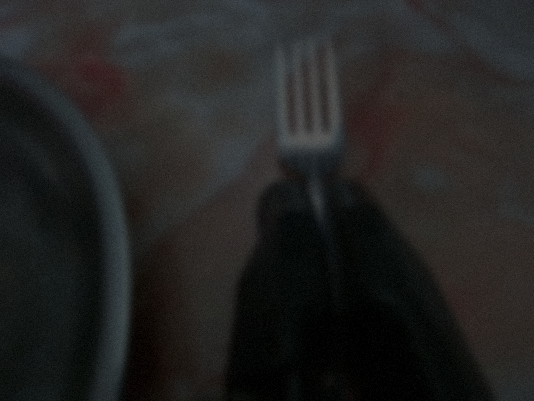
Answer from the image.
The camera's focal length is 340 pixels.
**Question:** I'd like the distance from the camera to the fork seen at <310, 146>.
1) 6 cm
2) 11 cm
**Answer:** 2)

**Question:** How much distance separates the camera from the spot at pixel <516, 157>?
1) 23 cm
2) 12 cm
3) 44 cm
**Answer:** 2)

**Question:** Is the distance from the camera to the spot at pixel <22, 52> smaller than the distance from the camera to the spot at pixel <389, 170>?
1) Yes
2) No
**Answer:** 2)

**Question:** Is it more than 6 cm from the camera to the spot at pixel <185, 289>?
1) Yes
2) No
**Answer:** 1)

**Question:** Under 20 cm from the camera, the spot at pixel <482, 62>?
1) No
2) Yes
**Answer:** 2)

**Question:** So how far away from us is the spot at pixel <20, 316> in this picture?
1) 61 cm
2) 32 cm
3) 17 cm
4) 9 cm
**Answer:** 4)

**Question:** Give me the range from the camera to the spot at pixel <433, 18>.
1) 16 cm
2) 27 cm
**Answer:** 1)

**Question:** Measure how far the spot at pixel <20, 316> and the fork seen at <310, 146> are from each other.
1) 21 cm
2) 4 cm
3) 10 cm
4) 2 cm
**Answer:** 3)

